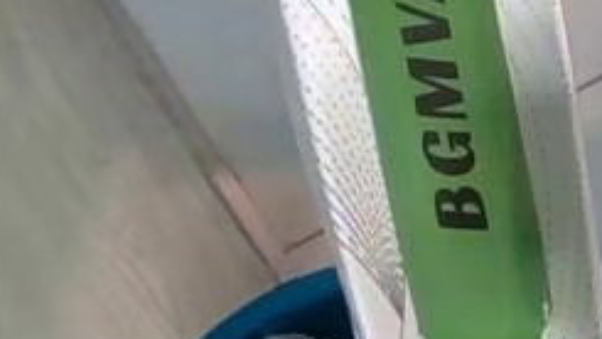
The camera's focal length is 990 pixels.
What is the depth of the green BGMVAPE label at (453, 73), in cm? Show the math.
True span ≈ 1.3 cm
Edges: (367, 89), (505, 64)
Span in pixels = √((505 - 367)² + (89 - 64)²) = 140 px
Distance = focal length · true span / span in pixels = 990 · 1.3 / 140 = 9.2 cm
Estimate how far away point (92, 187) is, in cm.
78.7
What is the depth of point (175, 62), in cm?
83.7
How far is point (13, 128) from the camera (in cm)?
79.5
